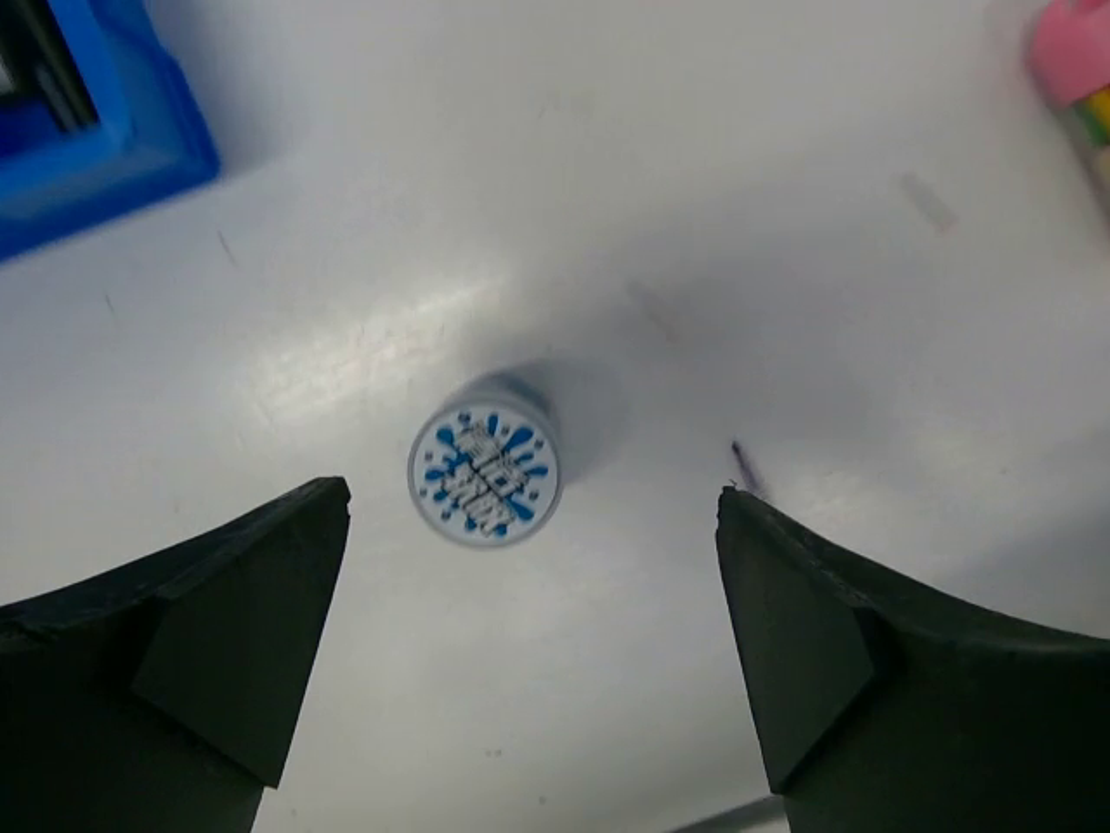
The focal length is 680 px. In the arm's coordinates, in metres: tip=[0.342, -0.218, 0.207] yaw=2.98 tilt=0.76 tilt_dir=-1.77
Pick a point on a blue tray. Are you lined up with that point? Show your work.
Blue tray: at (148, 151)
Going straight down, the gripper lands at: (528, 425)
Error right in the picture ~ -0.149 m
Error up in the picture ~ 0.105 m
Picture right, in the arm's axes = (cos(yaw), sin(yaw)) = (cos(2.98), sin(2.98)) = (-0.987, 0.161)
Picture up, in the arm's axes = (-sin(yaw), cos(yaw)) = (-0.161, -0.987)
Move = error right * picture right + error up * picture up = -0.149 * (-0.987, 0.161) + 0.105 * (-0.161, -0.987) = (0.130, -0.128) m
New position = tip + move = (0.342, -0.218) + (0.130, -0.128) = (0.472, -0.346) m
Length of the move = sqrt(0.130**2 + (-0.128)**2) = 0.182 m
Lined up (within 0.02 m)? 0.182 >= 0.02, so no
